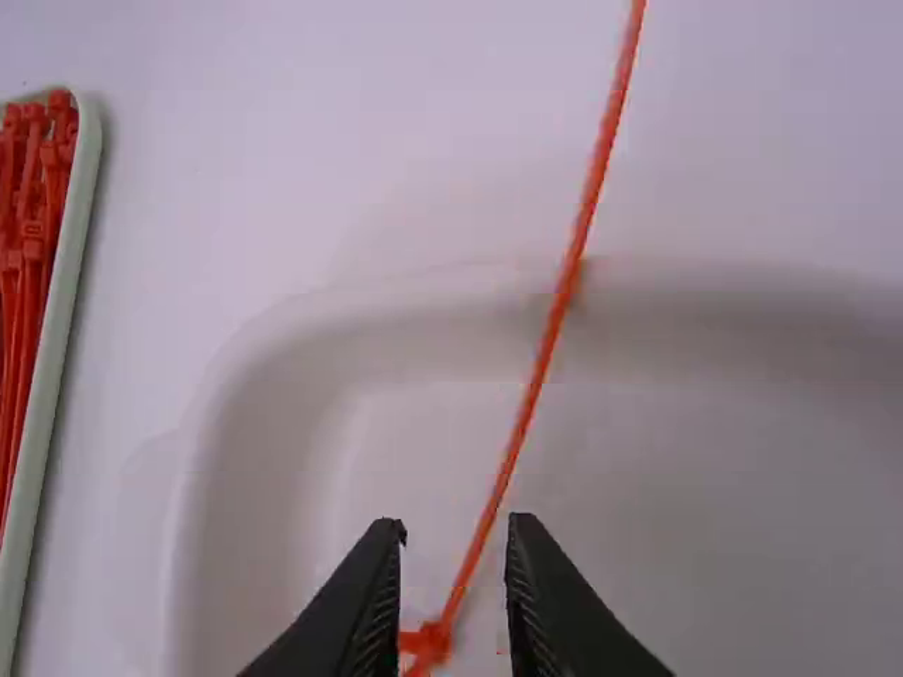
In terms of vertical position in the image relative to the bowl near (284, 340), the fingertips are further down.
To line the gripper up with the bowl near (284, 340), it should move 5 cm to the left and 1 cm up.
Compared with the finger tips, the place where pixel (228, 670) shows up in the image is lower.
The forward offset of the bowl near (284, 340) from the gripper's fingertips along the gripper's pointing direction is 7 cm.
